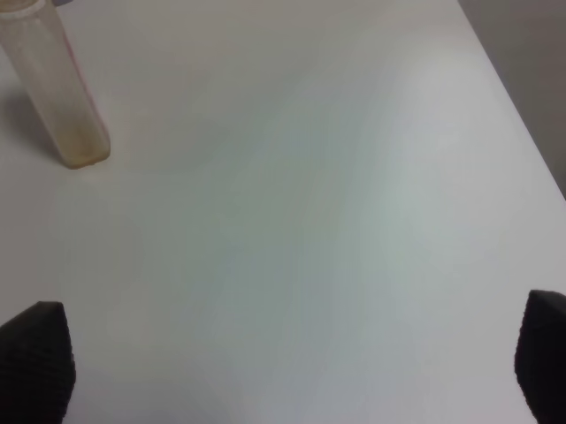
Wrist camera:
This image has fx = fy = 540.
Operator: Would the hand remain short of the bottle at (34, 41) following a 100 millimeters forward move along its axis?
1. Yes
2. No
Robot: 1. Yes
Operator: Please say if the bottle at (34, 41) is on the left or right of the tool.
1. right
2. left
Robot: 2. left
